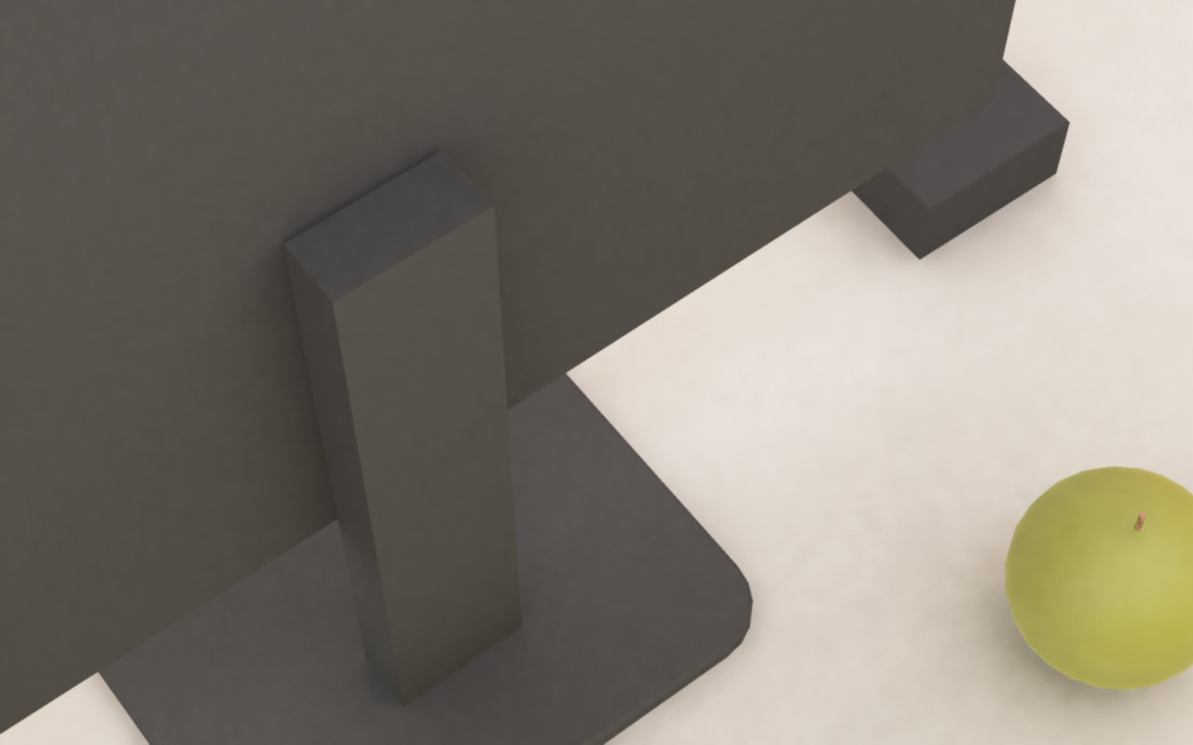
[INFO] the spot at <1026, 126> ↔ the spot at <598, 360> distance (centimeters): 21
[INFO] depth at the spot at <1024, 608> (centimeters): 86
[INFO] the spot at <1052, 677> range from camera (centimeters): 90
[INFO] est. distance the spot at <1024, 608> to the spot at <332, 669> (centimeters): 26
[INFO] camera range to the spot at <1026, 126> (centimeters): 99
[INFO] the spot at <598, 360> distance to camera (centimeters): 97
